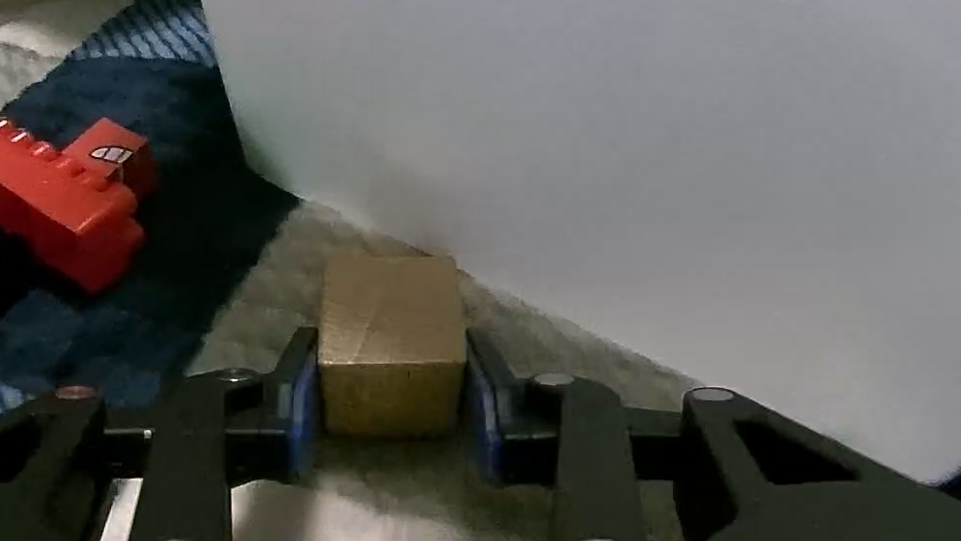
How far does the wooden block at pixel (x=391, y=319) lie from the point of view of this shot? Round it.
5 in
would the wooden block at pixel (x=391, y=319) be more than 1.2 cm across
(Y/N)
Y
